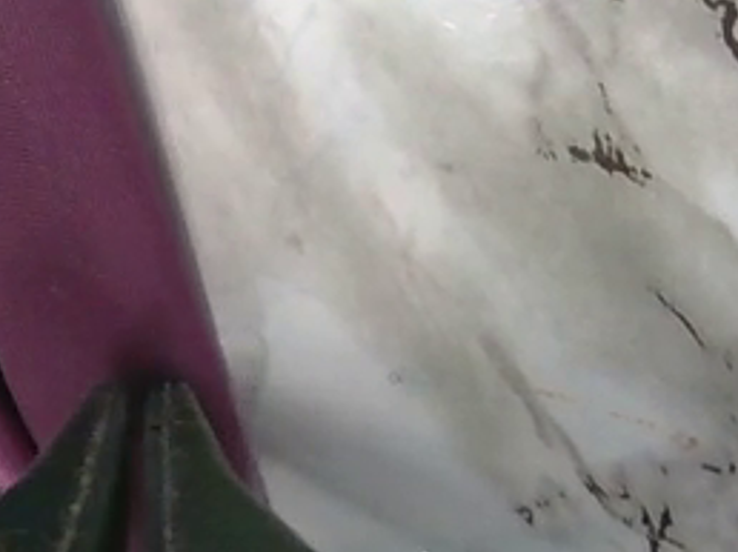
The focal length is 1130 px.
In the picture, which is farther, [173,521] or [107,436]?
[107,436]

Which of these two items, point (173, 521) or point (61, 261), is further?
point (61, 261)

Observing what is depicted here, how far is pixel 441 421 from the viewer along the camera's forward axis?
13.6 cm

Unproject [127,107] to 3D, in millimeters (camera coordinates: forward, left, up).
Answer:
(132, 29, 20)

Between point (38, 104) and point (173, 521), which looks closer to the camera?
point (173, 521)

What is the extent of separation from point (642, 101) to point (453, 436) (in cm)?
4.6

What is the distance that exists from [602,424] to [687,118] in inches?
1.37

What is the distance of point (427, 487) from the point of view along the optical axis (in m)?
0.14

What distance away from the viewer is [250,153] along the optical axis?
0.13 metres

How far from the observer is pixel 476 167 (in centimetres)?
12.2

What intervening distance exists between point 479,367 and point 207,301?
0.121 feet

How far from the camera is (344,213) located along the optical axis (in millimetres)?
131

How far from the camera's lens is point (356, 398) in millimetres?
140

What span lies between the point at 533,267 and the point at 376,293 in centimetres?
1.9

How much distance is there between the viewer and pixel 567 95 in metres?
0.12

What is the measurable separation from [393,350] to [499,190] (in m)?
0.03

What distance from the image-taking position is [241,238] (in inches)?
5.48

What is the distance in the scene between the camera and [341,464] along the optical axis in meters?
0.14

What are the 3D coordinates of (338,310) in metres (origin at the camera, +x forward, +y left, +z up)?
(0.137, 0.004, -0.004)

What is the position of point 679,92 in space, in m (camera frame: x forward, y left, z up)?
(0.110, -0.028, 0.017)

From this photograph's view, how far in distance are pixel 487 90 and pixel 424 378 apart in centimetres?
3.6
